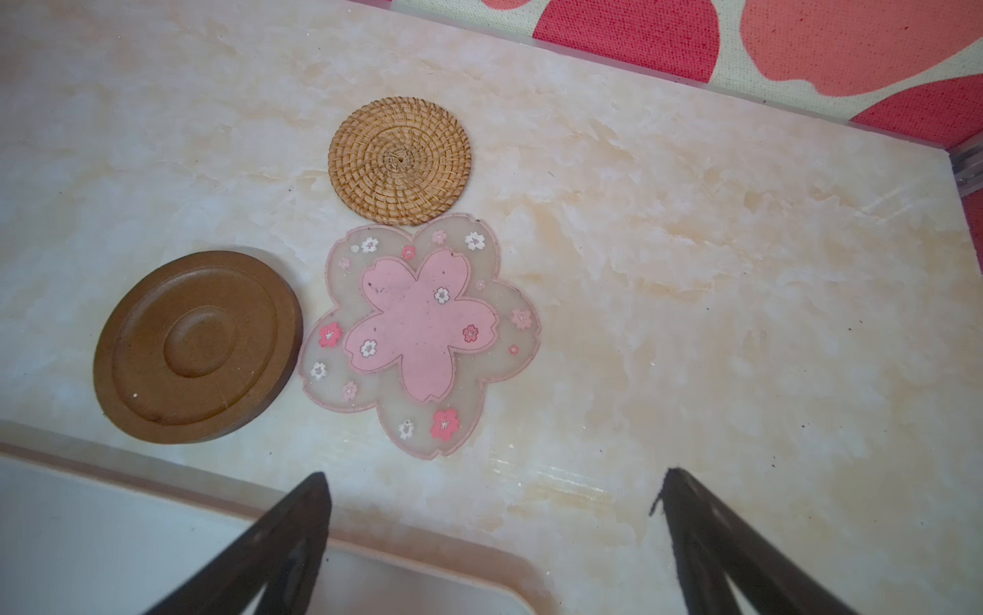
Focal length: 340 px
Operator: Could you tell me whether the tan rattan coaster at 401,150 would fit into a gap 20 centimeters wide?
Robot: yes
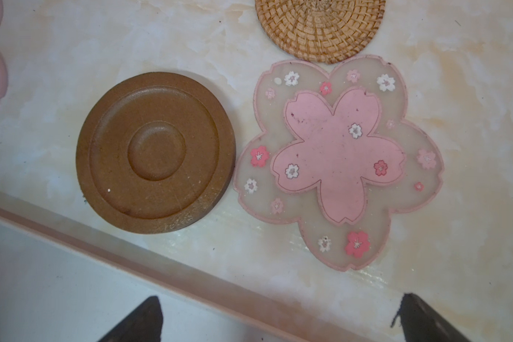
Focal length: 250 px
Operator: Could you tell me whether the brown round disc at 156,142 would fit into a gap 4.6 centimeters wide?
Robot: no
